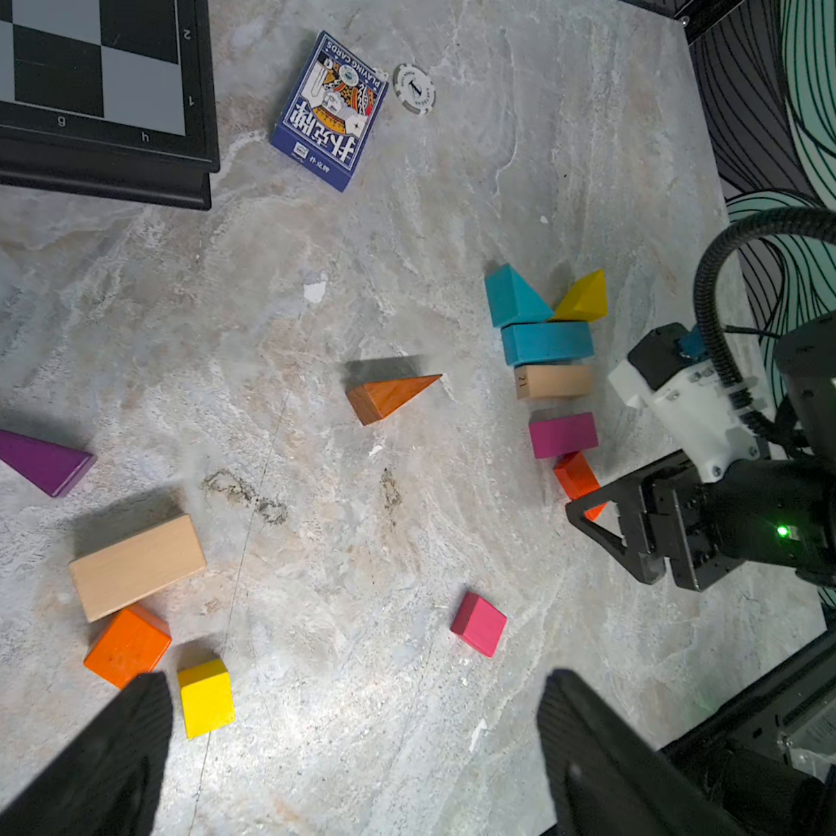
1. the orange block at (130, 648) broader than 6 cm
No.
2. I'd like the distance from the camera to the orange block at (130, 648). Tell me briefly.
22.8 cm.
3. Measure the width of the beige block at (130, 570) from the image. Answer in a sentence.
It measures about 2.8 cm.
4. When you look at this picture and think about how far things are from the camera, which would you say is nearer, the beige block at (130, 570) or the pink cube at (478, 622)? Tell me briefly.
The beige block, I think.
